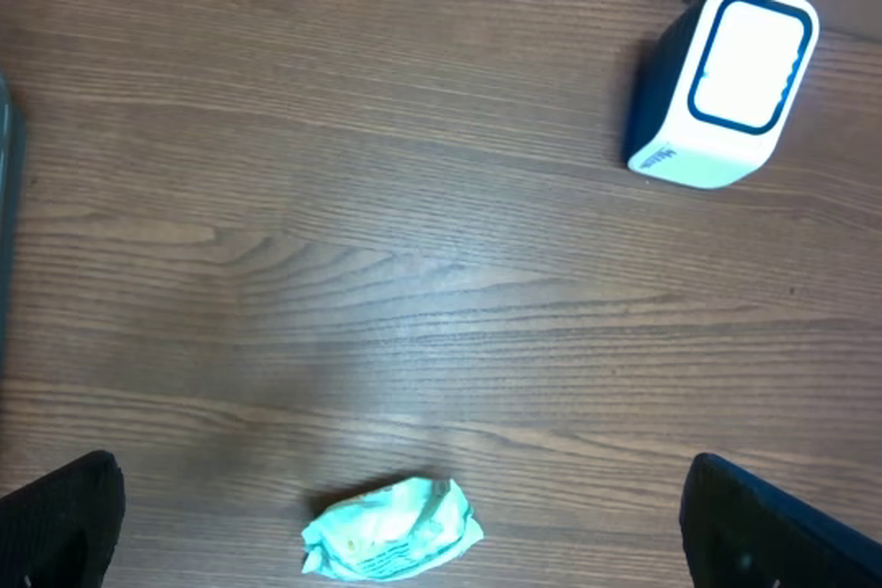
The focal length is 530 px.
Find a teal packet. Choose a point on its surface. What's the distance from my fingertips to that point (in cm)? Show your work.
Where the fingertips would meet: pixel (389, 483), depth: about 9.5 cm
Teal packet: pixel (389, 533), depth: about 34.8 cm
Forward = object depth - fingertip depth = 34.8 - 9.5 = 25.3 cm
Right of the fingertips: about -0.3 cm
Down from the fingertips: about 12.2 cm
Distance = sqrt(forward^2 + right^2 + down^2) = sqrt(25.3^2 + (-0.3)^2 + 12.2^2) = 28.1 cm
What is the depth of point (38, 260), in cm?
36.9
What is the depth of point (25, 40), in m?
0.377
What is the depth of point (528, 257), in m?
0.418
